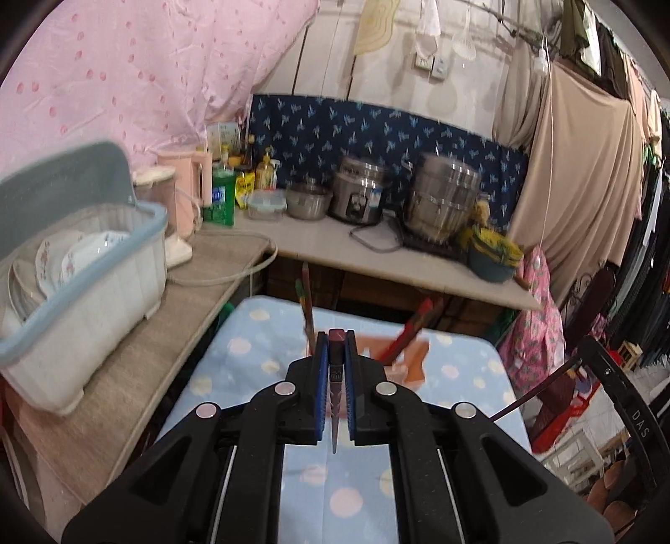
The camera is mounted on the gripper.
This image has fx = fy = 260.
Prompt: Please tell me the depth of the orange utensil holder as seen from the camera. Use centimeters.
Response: 38.8 cm

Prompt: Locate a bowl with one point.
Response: (492, 260)

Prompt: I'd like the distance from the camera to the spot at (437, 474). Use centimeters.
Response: 4.0 cm

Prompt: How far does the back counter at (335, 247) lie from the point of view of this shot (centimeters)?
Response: 83.7 cm

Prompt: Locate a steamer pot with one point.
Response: (446, 201)

